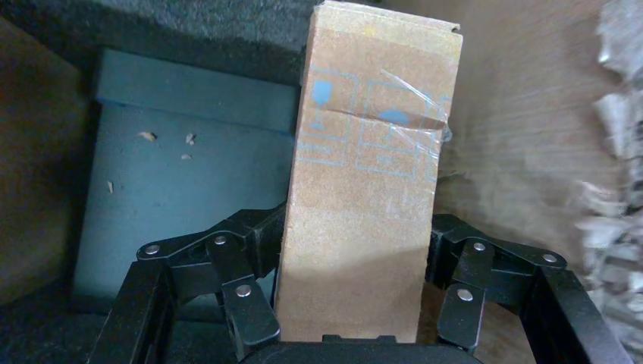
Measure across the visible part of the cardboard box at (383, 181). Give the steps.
Actual size ≈ 5.0 cm
Endpoints: (293, 168), (434, 189)
Size in pixels = √((434 − 293)² + (189 − 168)²) = 143 px
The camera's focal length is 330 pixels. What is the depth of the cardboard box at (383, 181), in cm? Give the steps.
Distance from the camera = focal length × actual size / size in pixels = 330 × 5.0 / 143 = 11.5 cm
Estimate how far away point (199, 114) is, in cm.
27.0
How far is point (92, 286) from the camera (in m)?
0.291
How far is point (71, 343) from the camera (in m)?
0.259
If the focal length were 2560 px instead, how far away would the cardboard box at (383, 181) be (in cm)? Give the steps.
Distance from the camera = focal length × actual size / size in pixels = 2560 × 5.0 / 143 = 89.5 cm
